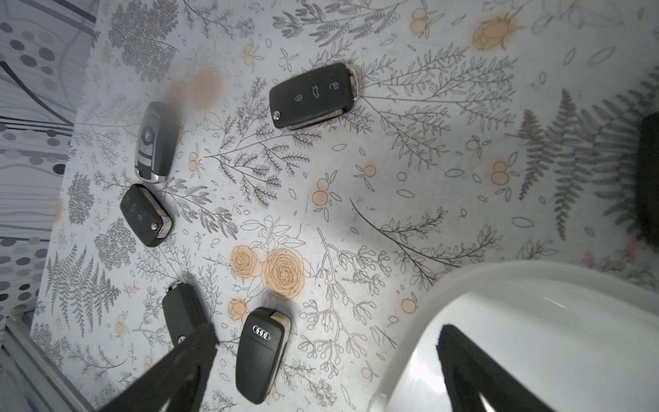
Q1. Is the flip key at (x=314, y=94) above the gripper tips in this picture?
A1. Yes.

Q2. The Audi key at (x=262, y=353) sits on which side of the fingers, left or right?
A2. The side of the gripper that the Audi key at (x=262, y=353) is on is the left.

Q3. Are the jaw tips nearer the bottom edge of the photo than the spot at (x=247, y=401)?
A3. No.

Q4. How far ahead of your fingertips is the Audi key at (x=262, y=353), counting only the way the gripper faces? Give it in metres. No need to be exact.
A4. Looking down the gripper's axis, the fingertips are behind the Audi key at (x=262, y=353) by 0.04 m.

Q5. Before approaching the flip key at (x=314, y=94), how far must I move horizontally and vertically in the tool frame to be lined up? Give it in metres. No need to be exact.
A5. The sideways and vertical offset from the gripper's axis to the flip key at (x=314, y=94) is 0.01 m left and 0.08 m up.

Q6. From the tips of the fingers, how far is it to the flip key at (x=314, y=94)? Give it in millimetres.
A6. The distance from the fingertips to the flip key at (x=314, y=94) is 144 mm.

